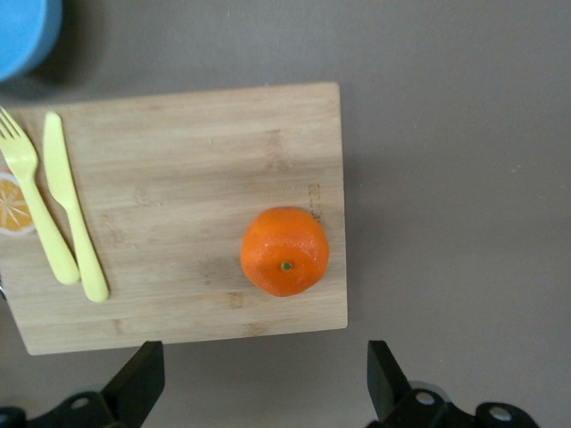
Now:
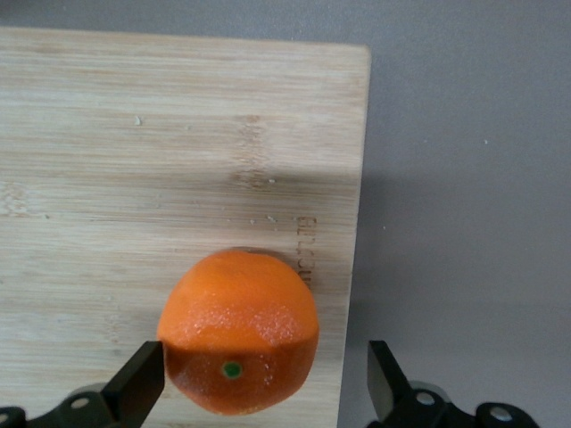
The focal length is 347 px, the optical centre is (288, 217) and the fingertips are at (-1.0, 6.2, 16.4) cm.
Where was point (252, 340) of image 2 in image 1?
[295, 250]
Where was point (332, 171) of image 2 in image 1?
[325, 156]
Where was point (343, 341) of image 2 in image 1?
[344, 258]
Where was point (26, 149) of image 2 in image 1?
[146, 166]
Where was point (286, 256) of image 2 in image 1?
[304, 209]
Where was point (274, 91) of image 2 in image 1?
[286, 114]
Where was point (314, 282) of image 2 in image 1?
[322, 223]
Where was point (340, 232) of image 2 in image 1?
[334, 191]
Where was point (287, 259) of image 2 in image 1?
[305, 211]
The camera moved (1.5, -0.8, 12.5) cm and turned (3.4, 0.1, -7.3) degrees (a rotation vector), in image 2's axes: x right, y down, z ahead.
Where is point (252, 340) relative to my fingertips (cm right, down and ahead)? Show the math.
Match in image 1: (295, 250)
Lens distortion: small
With the camera's turn undone = (295, 250) rotated by (-3.4, -0.1, 7.3) degrees = (289, 271)
Parallax in y = 271 - 340 = -69 px
Pixels from centre = 271 - 217 = 54 px
Depth = (focal length · move down - pixels from centre · move ahead) / parallax = (347 · (-0.8) - 54 · 12.5) / (-69) = (-277.6 - 675) / (-69) = -952.6 / (-69) = 13.8 cm
Right of the camera = (x - centre x) · depth / focal length = (252 - 288) · 13.8 / 347 = -1.4 cm
Down from the camera = (y - centre y) · depth / focal length = (340 - 217) · 13.8 / 347 = 4.9 cm
Offset = (right, down, depth) - fingertips = (-1.4, 4.9, 13.8) - (-1.0, 6.2, 16.4) = (-0.4, -1.3, -2.6) cm
Would closing now pinch that exact spot? maybe
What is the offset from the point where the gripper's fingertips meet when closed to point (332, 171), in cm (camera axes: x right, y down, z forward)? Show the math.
Match in image 1: (325, 156)
Lens distortion: small, but the shift is too small to rely on once the turn is undone
Depth ≈ 17.3 cm
Right of the camera = (x - centre x) · depth / focal length = (332 - 288) · 17.3 / 347 = 2.2 cm
Down from the camera = (y - centre y) · depth / focal length = (171 - 217) · 17.3 / 347 = -2.3 cm
Offset = (right, down, depth) - fingertips = (2.2, -2.3, 17.3) - (-1.0, 6.2, 16.4) = (3.2, -8.5, 0.9) cm
Would closing now pinch that exact spot? no
